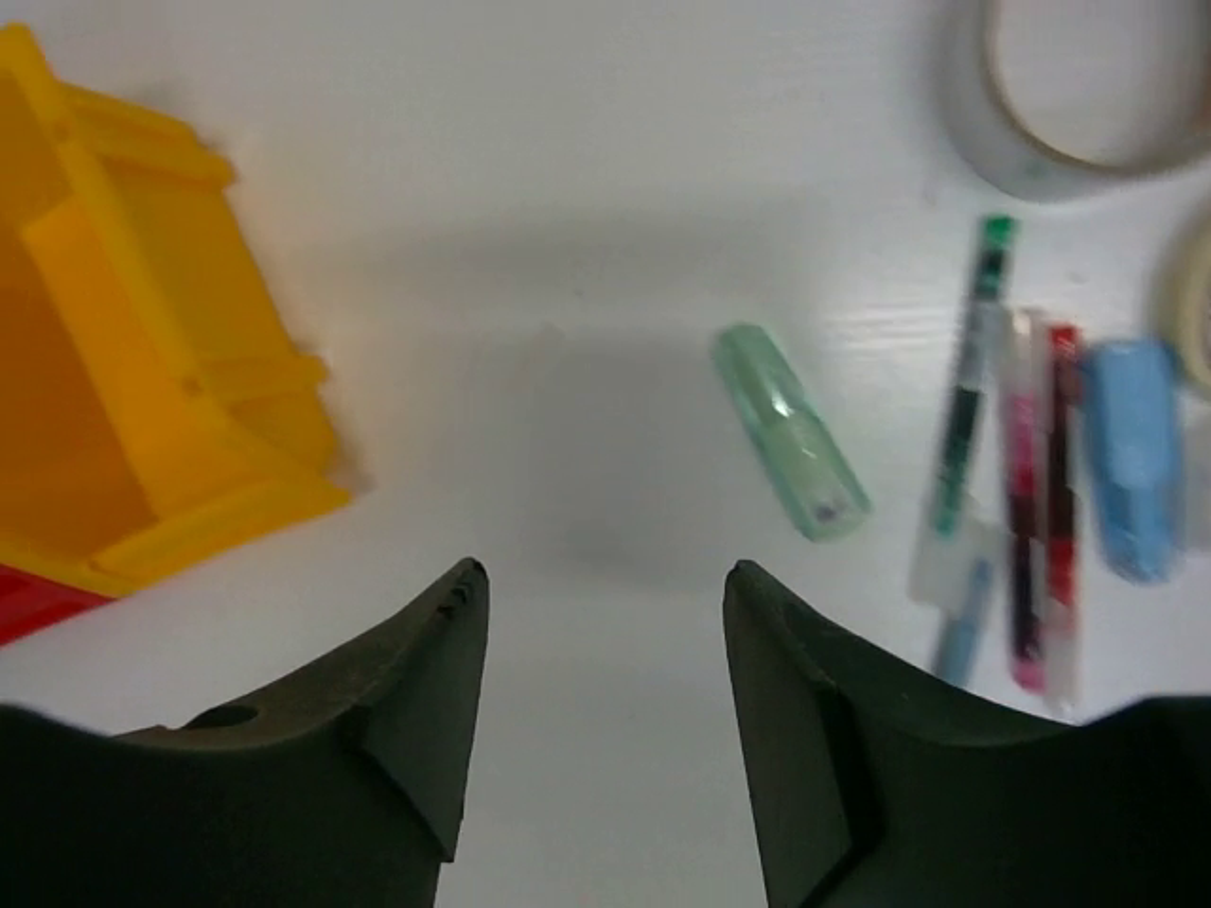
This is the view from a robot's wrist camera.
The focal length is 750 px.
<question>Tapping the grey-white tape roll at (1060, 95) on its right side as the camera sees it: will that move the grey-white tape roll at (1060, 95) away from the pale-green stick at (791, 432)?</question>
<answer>no</answer>
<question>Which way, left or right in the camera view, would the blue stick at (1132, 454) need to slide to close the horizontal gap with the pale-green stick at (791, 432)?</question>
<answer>left</answer>
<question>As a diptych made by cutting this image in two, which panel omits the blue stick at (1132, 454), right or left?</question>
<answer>left</answer>
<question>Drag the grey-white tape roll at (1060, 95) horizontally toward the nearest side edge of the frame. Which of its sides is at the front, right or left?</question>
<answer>right</answer>
